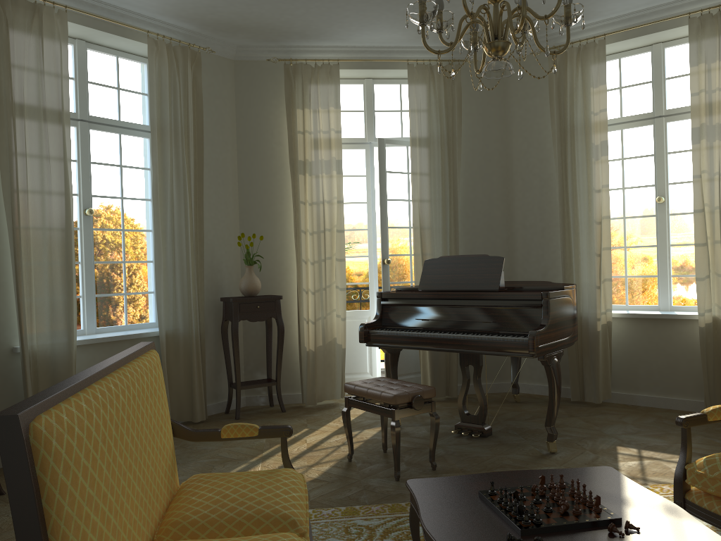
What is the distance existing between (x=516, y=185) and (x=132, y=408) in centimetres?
528

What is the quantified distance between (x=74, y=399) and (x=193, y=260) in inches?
163

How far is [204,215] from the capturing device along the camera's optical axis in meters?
5.97

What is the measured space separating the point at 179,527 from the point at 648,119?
5.71 metres

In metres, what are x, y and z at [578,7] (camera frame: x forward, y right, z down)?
(2.54, 0.89, -1.07)

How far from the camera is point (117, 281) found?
18.4ft

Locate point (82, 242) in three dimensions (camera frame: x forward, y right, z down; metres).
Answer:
(5.34, -2.38, -0.24)

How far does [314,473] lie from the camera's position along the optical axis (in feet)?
13.7

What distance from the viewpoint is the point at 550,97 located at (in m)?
6.10

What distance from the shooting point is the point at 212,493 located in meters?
2.22

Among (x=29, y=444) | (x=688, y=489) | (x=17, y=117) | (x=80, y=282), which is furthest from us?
(x=80, y=282)

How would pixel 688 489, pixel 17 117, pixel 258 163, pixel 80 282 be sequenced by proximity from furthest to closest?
pixel 258 163 → pixel 80 282 → pixel 17 117 → pixel 688 489

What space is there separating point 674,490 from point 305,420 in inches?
140

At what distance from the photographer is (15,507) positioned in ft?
4.27

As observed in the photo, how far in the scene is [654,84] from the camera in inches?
233

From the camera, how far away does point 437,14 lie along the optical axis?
8.78 ft

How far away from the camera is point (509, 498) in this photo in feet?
7.08

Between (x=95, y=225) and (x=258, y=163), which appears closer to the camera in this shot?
(x=95, y=225)

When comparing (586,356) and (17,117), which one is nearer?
(17,117)

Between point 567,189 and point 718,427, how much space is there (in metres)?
2.44

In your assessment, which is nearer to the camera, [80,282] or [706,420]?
[706,420]

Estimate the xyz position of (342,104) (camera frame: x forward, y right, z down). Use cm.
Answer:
(673, -19, -179)

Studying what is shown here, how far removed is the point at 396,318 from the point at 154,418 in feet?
10.1
